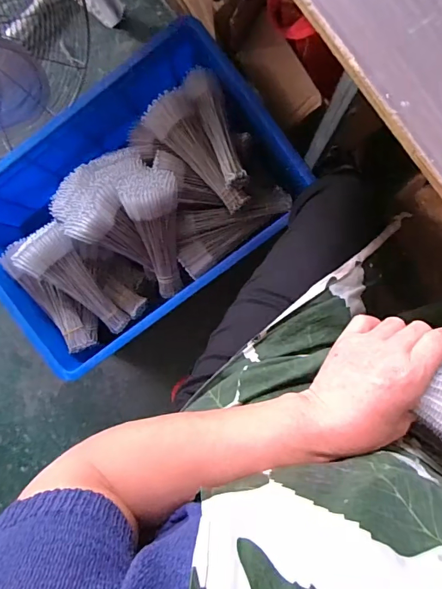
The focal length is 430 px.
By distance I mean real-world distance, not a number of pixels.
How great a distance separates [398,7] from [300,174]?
436 millimetres

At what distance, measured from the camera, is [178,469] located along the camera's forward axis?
1.004ft

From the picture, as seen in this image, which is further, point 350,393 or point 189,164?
point 189,164

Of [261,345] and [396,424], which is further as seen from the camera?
[261,345]

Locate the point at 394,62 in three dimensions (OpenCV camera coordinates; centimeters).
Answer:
(13.5, -18.0, 33.1)

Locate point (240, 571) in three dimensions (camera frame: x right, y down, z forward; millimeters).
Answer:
(9, 122, 187)

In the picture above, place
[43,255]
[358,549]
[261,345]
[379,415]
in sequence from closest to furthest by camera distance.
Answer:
[358,549] → [379,415] → [261,345] → [43,255]

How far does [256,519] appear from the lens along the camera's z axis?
0.708 feet

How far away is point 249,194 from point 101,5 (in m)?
0.51

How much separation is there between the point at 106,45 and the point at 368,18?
2.825ft

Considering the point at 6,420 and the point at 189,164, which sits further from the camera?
the point at 6,420

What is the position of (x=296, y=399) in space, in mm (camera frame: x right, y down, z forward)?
(60, 83, 338)

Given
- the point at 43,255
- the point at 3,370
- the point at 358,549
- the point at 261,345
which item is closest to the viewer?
the point at 358,549

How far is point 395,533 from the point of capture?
0.23 meters

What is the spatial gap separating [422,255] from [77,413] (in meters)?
0.88

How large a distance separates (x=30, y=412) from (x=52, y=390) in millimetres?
74

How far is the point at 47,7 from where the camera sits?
0.91 metres

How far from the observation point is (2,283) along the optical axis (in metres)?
0.81

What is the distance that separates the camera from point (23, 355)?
1.09 metres

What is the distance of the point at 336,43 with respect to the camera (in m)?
0.34

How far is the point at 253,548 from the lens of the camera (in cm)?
20.0

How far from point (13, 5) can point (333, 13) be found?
817 mm

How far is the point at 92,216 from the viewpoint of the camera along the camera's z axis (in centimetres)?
71.0
